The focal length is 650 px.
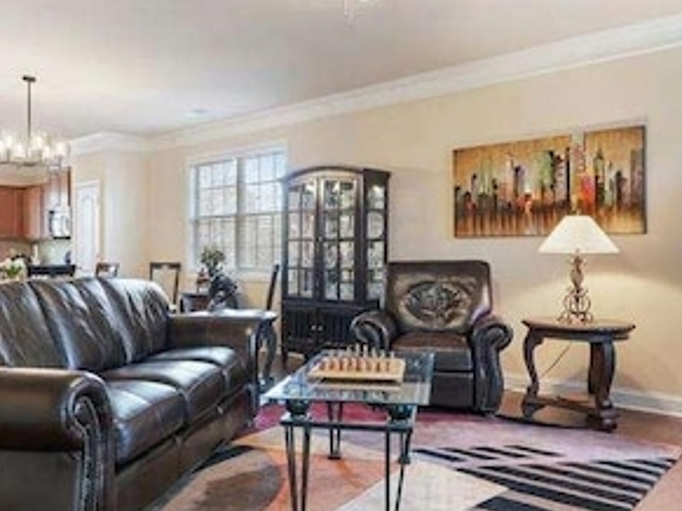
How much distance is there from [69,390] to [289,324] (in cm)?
397

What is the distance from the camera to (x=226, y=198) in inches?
300

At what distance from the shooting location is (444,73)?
5310 millimetres

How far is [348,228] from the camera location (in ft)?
18.8

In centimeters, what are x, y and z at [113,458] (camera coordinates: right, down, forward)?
(-78, 70, 224)

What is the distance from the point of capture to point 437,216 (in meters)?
5.48

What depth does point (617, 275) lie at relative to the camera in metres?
4.51

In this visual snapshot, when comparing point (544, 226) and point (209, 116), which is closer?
point (544, 226)

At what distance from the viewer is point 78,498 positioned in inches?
82.6

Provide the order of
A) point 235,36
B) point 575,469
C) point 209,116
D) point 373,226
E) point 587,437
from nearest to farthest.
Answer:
point 575,469 < point 587,437 < point 235,36 < point 373,226 < point 209,116

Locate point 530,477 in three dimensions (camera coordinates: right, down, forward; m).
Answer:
(0.90, 1.05, 3.07)

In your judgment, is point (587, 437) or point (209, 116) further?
point (209, 116)

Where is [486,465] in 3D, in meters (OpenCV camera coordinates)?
(0.73, 1.05, 3.24)

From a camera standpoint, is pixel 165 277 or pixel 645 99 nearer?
pixel 645 99

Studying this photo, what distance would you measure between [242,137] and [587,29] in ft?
13.1

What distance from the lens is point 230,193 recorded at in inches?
298

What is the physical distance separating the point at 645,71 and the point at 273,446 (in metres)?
3.44

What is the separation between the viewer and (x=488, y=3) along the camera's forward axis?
3.88m

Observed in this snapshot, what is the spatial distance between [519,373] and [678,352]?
118cm

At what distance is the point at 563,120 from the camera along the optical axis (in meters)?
4.72

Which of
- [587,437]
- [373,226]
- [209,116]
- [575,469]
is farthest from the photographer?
[209,116]

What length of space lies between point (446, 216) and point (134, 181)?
15.2ft

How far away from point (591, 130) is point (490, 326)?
162 cm
